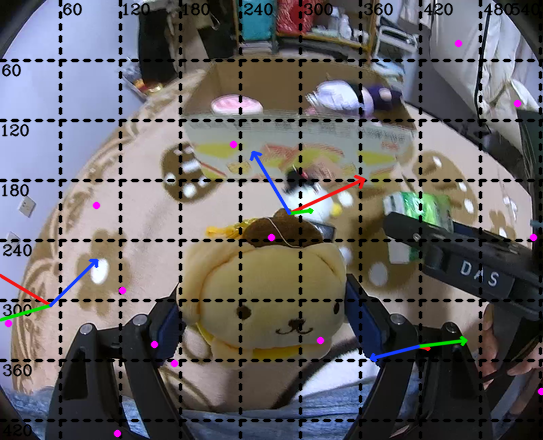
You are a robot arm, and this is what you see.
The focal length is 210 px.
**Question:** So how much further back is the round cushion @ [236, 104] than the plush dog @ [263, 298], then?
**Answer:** ~158 millimeters

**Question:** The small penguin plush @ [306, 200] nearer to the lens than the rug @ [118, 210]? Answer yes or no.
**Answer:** Yes

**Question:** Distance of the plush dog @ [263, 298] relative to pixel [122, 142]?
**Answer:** ~436 millimeters

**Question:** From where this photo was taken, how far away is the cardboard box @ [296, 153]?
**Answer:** ~211 millimeters

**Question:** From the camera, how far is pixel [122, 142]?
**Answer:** ~334 millimeters

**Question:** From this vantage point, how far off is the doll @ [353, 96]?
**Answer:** ~172 millimeters

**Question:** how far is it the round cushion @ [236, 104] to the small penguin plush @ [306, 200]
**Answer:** ~154 millimeters

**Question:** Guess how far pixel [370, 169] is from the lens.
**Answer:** ~222 millimeters

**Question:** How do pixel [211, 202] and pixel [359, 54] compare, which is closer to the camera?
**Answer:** Pixel [211, 202]

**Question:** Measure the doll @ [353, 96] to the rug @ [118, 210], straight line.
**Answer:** ~328 millimeters

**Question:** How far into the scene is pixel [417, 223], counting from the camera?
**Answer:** ~110 millimeters

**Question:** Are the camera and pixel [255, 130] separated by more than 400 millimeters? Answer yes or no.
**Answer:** No

